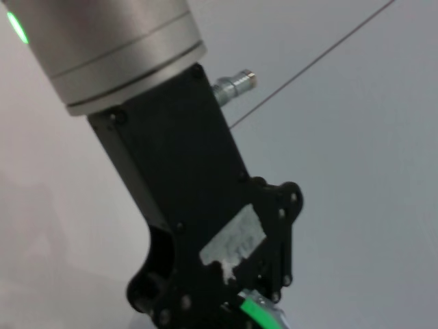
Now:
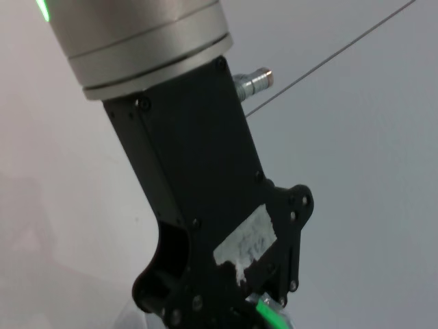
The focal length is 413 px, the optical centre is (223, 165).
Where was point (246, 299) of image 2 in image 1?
[239, 294]
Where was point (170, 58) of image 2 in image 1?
[143, 72]
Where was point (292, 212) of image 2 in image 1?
[281, 209]
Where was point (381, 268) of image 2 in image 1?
[390, 255]
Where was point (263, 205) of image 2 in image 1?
[249, 204]
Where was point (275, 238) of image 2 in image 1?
[264, 236]
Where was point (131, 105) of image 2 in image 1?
[108, 119]
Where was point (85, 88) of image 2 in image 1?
[68, 105]
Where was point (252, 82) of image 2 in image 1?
[234, 85]
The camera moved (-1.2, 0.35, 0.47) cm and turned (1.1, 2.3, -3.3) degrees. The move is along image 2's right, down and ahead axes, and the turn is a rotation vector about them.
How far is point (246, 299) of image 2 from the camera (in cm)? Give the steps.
Same point in image 1: (239, 294)
Lens distortion: small
Corrected for the turn = (239, 294) rotated by (-1.1, -2.3, 3.3) degrees = (215, 303)
Parallax in x = 215 - 246 = -31 px
Pixels from centre = 215 - 223 = -8 px
Depth = (focal length * move right - pixels from centre * move ahead) / parallax = (413 * (-1.2) - (-8) * 0.47) / (-31) = (-495.6 - (-3.76)) / (-31) = -491.84 / (-31) = 15.9 cm
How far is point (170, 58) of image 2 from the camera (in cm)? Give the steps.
Same point in image 1: (143, 72)
Lens distortion: small
Corrected for the turn = (143, 72) rotated by (-1.1, -2.3, 3.3) degrees = (131, 75)
Parallax in x = 131 - 170 = -39 px
Pixels from centre = 131 - 223 = -92 px
Depth = (focal length * move right - pixels from centre * move ahead) / parallax = (413 * (-1.2) - (-92) * 0.47) / (-39) = (-495.6 - (-43.24)) / (-39) = -452.36 / (-39) = 11.6 cm
